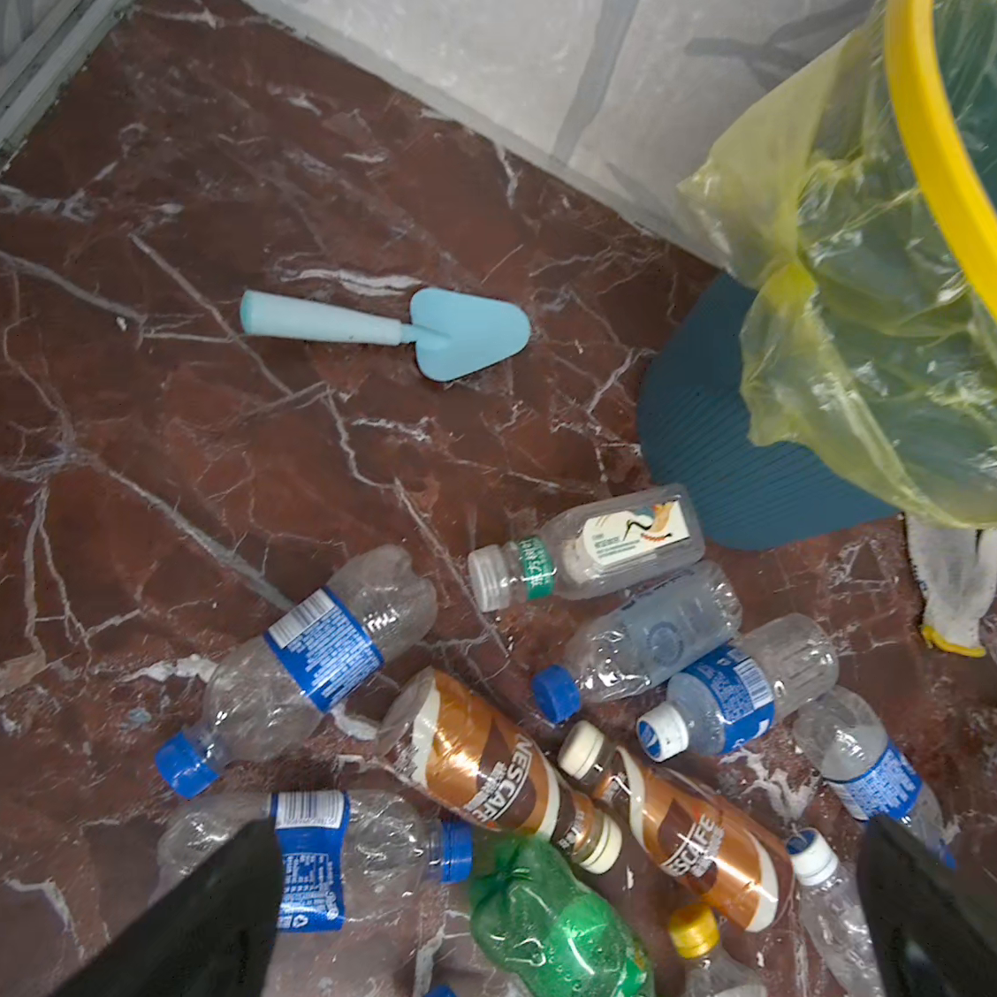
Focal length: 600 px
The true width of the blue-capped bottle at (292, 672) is 5.3 cm.
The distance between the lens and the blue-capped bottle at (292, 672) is 31.3 cm.
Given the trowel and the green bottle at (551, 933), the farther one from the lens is the trowel.
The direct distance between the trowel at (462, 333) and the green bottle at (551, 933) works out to 37.6 cm.
